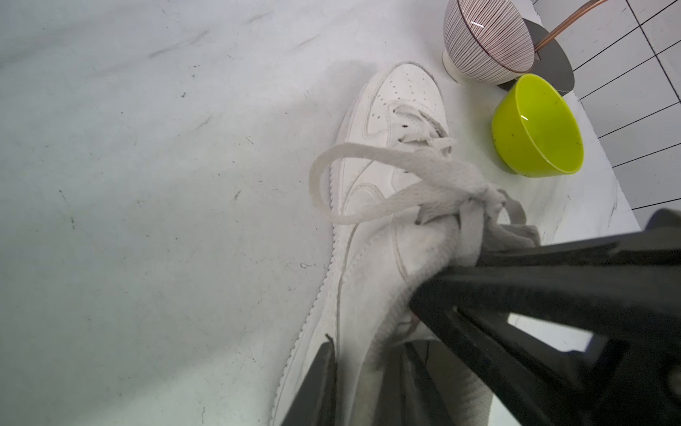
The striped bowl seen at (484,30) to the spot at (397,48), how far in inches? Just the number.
5.0

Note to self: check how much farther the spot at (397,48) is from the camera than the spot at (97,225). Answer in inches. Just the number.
5.0

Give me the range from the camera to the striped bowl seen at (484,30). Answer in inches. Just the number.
11.8

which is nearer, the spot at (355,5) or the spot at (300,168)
spot at (300,168)

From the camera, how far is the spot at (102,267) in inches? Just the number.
5.5

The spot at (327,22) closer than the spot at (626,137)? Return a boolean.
true

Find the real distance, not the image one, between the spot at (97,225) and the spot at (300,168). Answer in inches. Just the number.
4.5

